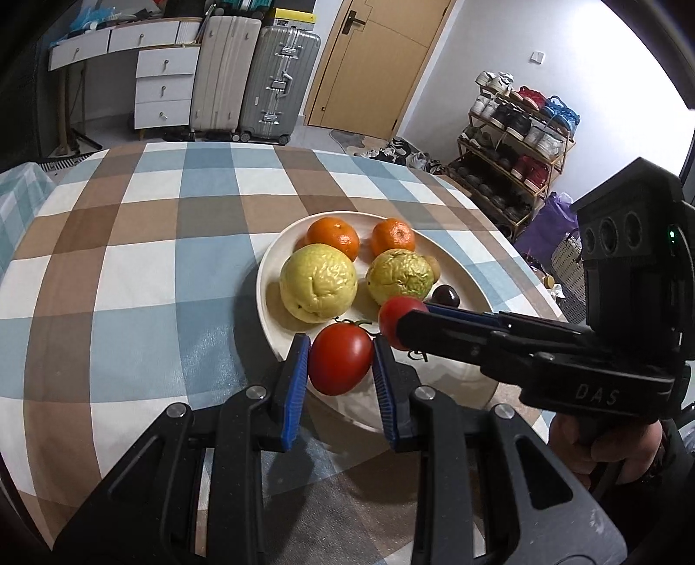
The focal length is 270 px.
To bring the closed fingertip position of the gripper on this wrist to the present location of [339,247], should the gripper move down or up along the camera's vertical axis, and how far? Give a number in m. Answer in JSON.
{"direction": "up", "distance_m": 0.053}

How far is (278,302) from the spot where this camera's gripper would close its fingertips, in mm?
58

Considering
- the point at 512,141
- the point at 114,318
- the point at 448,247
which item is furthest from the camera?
the point at 512,141

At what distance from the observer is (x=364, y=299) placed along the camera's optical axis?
0.205 meters

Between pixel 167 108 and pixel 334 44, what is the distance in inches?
51.05

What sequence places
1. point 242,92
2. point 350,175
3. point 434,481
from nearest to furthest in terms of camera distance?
point 434,481, point 350,175, point 242,92

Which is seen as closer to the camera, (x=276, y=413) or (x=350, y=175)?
(x=276, y=413)

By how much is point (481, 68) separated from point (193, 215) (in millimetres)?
2343

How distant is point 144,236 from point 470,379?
284 millimetres

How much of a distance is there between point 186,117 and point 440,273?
61.73 inches

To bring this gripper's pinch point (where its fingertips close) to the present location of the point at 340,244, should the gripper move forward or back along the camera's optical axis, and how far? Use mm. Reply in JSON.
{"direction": "forward", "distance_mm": 63}

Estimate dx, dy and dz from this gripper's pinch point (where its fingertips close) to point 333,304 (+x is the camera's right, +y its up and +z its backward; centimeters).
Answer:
(-0.3, 1.7, -1.9)

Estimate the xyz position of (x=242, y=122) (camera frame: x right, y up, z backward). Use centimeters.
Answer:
(-56.9, 87.0, -130.8)

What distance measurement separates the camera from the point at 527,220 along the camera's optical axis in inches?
51.01

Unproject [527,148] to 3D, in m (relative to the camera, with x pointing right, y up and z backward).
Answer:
(1.062, 0.704, -1.125)

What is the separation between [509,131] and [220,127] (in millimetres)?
1666

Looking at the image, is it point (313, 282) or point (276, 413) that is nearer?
point (276, 413)

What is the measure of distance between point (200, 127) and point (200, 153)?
1.292m

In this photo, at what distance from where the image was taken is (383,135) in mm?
2346

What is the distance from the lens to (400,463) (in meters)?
0.127

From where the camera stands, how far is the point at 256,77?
3.673 feet

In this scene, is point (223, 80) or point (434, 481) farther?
point (223, 80)

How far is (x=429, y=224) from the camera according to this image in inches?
13.55

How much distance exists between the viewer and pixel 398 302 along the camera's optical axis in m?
0.136

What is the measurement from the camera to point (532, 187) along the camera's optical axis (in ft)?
3.770

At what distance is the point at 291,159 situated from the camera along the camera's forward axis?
1.149 ft

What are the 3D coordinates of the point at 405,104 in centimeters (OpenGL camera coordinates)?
(62.0, 158.7, -212.1)
